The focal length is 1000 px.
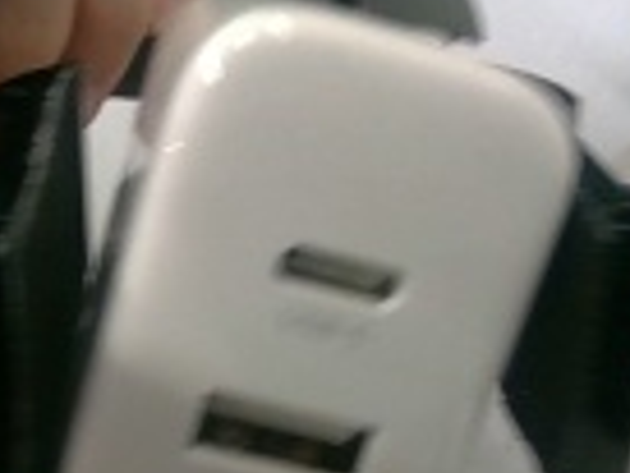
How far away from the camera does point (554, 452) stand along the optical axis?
0.312 feet

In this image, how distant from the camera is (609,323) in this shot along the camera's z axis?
90 millimetres

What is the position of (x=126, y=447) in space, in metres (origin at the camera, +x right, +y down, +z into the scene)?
(-0.017, 0.018, 0.086)

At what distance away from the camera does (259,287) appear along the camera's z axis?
0.086m

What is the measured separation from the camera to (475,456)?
0.221m

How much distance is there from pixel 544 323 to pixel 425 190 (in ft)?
0.070

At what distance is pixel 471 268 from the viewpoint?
84 mm

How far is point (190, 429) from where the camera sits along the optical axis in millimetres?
87

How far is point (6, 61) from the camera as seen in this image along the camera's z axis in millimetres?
155

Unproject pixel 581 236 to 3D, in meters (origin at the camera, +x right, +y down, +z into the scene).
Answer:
(0.023, 0.000, 0.090)

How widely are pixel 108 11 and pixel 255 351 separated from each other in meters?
0.102

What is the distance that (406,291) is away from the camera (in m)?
0.085

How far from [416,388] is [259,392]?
0.013 metres

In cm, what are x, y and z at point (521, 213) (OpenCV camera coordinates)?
(1.6, -0.2, 8.3)

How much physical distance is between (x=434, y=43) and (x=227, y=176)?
20mm

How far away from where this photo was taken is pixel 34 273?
85 millimetres

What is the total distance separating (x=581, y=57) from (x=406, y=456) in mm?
213
